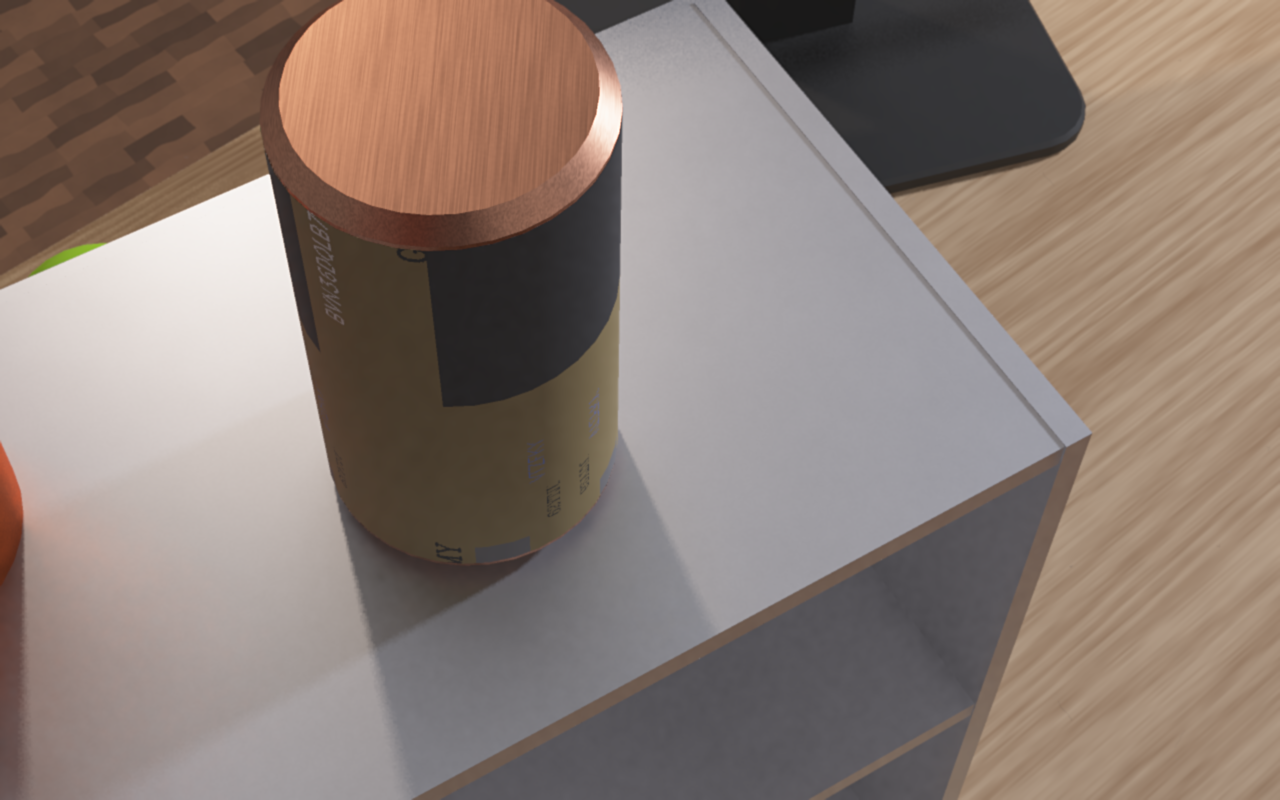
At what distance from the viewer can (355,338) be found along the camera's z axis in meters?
0.39

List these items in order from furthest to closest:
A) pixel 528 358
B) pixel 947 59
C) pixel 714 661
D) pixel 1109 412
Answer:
1. pixel 947 59
2. pixel 1109 412
3. pixel 714 661
4. pixel 528 358

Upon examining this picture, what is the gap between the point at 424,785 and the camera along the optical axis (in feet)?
1.42

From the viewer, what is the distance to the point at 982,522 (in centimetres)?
53.9

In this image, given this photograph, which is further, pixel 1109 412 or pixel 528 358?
pixel 1109 412

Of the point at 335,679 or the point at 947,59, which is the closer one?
the point at 335,679

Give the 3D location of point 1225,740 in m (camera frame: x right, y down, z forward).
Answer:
(0.211, 0.123, 0.751)

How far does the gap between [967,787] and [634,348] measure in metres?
0.31

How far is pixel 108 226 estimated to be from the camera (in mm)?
871

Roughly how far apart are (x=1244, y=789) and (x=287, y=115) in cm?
49.8

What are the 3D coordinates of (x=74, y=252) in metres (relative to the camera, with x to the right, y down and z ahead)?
(-0.214, -0.056, 0.788)

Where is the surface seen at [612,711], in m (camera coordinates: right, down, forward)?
(-0.008, 0.089, 0.594)

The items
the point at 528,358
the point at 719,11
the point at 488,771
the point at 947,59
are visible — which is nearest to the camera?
the point at 528,358

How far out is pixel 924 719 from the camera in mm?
594

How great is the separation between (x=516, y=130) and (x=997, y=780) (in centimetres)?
43.8

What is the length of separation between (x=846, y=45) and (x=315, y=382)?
538 millimetres

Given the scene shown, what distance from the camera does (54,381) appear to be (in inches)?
19.18

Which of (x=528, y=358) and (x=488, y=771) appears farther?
(x=488, y=771)

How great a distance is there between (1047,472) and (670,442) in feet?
0.30

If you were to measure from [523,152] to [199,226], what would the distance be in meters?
0.17

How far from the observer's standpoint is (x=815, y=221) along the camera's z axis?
517 millimetres

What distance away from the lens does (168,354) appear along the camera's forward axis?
0.49 m

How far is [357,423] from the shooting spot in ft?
1.38
